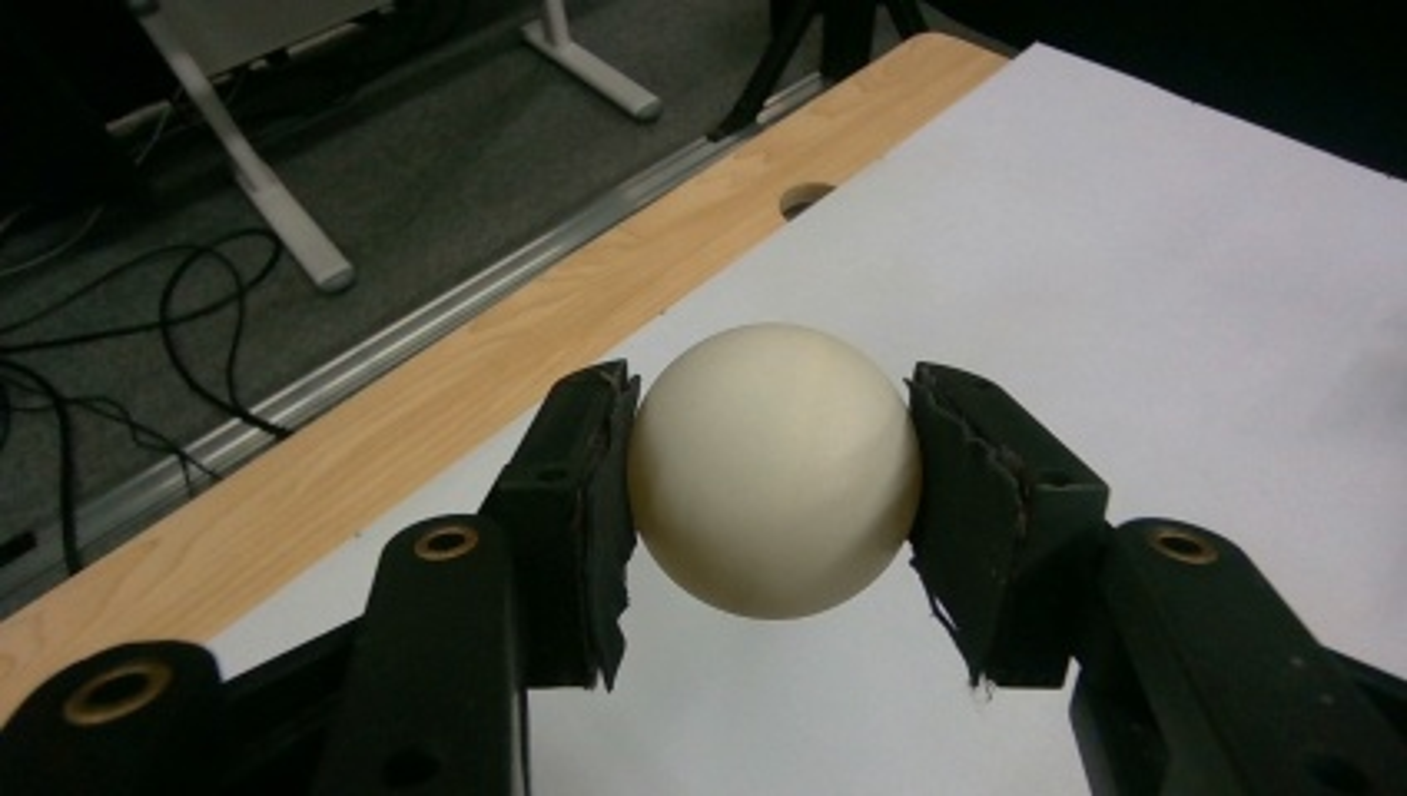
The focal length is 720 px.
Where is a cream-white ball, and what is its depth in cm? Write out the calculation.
Location: (774, 469)
Endpoints: (632, 470), (920, 470)
Apparent size = 920 - 632 = 288 px
Real size ~ 3.7 cm
Depth = focal length * real size / apparent size = 720 * 3.7 / 288 = 9.2 cm
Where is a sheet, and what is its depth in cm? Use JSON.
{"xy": [1163, 300], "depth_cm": 41.0}
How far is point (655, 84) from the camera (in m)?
1.656
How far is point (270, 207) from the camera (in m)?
1.413
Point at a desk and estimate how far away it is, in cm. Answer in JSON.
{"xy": [482, 366], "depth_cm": 43.2}
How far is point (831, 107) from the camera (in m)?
0.567
